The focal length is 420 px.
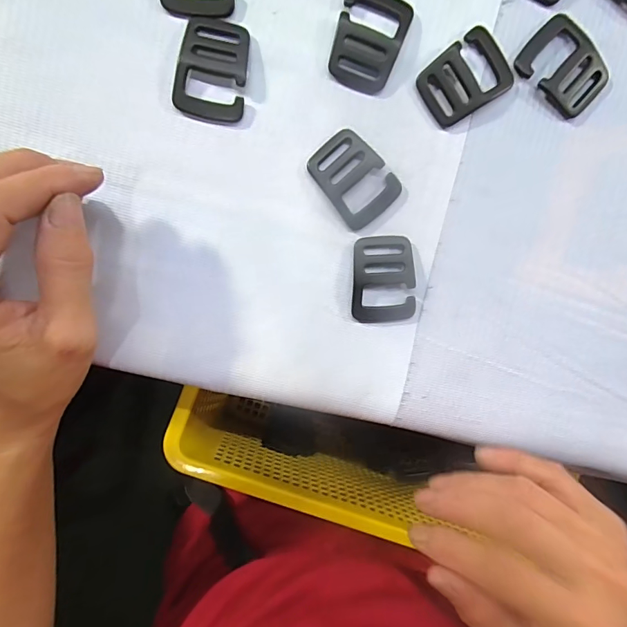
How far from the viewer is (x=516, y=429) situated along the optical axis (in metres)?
0.231

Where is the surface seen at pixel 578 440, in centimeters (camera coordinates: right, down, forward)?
(15.0, 7.2, 23.6)

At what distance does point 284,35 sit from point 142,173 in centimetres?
9.4

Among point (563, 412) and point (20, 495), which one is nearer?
point (20, 495)

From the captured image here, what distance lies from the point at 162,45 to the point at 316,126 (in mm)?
79

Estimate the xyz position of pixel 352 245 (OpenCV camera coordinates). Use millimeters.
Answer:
(20, -34, 211)

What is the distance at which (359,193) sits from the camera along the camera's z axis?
8.17 inches

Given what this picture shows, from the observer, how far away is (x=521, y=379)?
228 millimetres

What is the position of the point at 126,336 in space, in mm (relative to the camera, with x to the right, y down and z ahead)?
(-95, 12, 211)

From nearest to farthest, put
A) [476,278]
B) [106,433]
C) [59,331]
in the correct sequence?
[59,331] → [476,278] → [106,433]

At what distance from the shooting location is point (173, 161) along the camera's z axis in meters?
0.202

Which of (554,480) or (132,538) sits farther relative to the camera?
(132,538)

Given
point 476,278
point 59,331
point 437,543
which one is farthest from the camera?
point 476,278

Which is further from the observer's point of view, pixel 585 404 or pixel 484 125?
pixel 585 404

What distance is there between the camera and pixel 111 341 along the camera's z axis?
21.2 cm

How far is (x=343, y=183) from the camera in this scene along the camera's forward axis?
203 mm

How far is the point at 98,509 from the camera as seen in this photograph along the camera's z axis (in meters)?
0.523

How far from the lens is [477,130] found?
0.683 feet

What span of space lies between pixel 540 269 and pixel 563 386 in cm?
6.6

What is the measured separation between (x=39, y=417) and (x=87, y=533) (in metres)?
0.426

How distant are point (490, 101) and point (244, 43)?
12.1 centimetres

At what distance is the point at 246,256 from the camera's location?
0.211 metres

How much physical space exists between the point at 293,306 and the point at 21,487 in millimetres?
156
